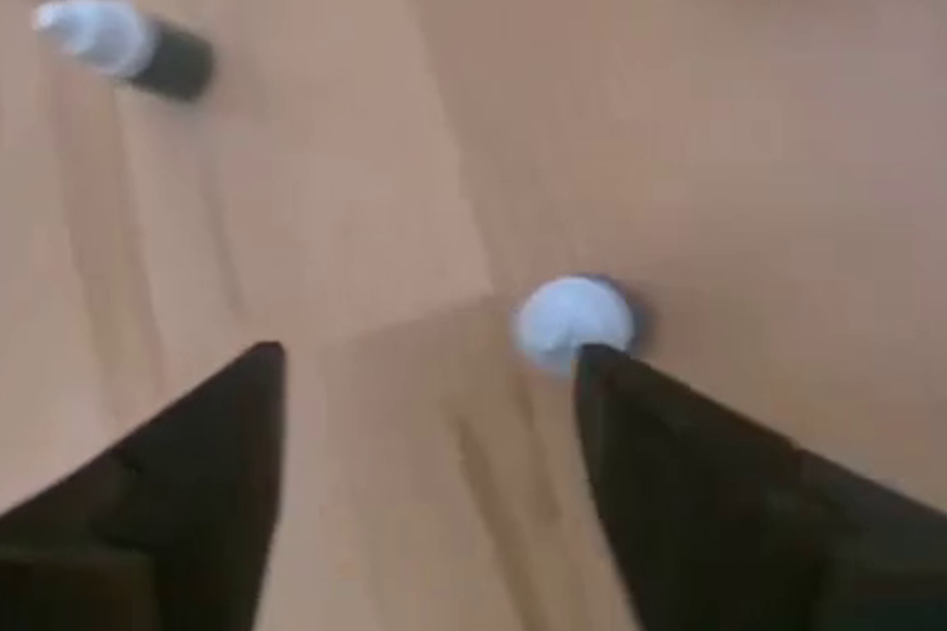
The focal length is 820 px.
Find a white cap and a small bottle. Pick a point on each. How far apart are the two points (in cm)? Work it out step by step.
White cap: pixel (103, 33), depth: about 18.6 cm
Small bottle: pixel (158, 58), depth: about 20.2 cm
Difference across the image: about 0.9 cm
Depth difference = 20.2 - 18.6 = 1.6 cm
Total distance = sqrt(difference across the image^2 + depth difference^2) = sqrt(0.9^2 + 1.6^2) = 1.8 cm
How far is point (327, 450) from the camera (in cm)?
19.6
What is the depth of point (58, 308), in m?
0.241
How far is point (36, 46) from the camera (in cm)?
25.2
